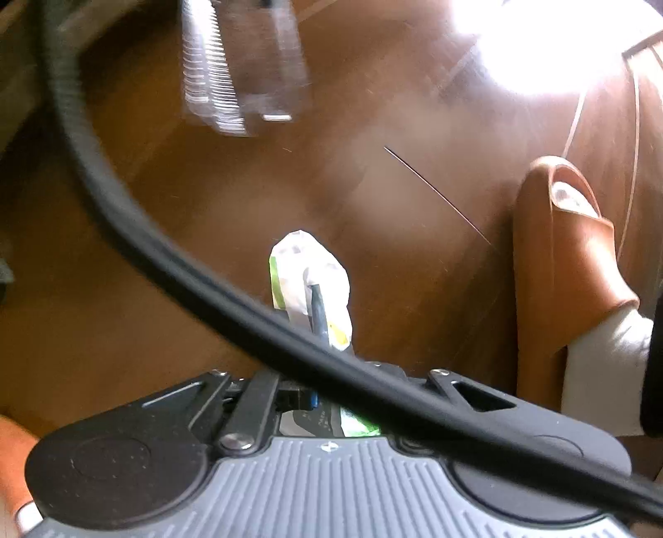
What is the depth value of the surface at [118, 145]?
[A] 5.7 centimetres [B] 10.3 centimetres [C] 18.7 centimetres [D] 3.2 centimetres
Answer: C
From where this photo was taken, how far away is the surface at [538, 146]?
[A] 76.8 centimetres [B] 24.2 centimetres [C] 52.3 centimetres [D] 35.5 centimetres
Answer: B
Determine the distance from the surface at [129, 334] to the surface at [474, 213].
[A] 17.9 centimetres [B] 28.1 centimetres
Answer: B
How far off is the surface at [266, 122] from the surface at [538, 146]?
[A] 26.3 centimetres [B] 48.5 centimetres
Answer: A
